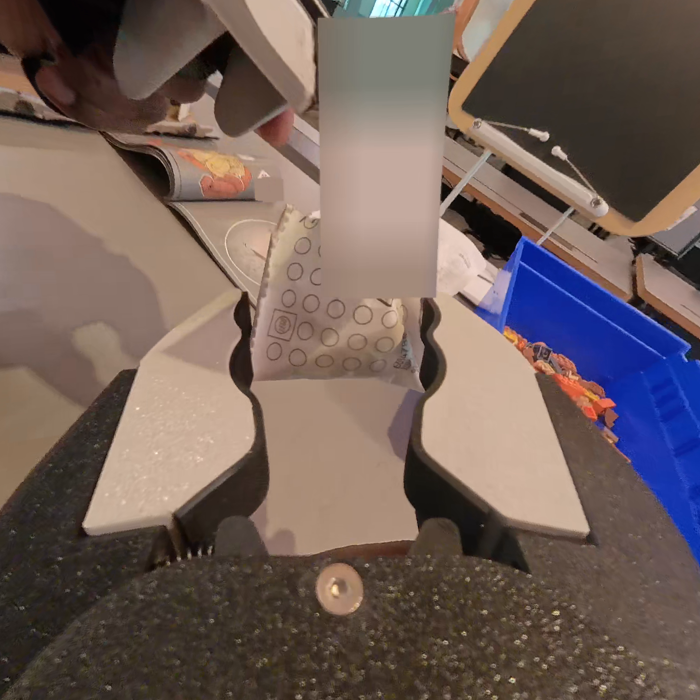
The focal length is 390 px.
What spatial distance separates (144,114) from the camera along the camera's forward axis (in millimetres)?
163

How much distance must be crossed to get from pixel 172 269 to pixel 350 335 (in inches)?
9.28

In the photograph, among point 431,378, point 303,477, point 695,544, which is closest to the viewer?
point 431,378

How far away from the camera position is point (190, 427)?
77mm

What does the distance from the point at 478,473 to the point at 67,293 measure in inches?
10.88

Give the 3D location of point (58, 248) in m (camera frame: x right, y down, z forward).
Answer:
(-0.207, -0.073, 0.265)

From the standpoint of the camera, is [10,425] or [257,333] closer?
[257,333]

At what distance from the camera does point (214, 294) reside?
0.30 meters

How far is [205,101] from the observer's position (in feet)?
1.87

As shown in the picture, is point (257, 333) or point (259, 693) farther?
point (257, 333)

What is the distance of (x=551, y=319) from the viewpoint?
1.540 feet

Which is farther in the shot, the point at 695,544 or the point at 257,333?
the point at 695,544

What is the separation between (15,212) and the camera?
0.27 meters

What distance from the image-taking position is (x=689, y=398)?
0.38 m

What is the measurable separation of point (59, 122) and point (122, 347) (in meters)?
0.30

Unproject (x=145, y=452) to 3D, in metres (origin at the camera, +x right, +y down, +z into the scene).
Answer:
(-0.037, 0.018, 0.072)

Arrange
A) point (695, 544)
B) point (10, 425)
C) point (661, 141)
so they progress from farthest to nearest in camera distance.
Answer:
point (661, 141) > point (695, 544) > point (10, 425)

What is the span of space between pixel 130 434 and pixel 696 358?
6.387ft

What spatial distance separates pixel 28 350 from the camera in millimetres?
211

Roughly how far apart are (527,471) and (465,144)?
5.23 m

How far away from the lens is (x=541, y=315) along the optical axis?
0.47 metres

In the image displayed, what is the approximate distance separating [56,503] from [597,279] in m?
1.78

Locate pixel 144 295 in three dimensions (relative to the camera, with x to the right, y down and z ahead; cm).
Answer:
(-14.8, -4.0, 27.4)
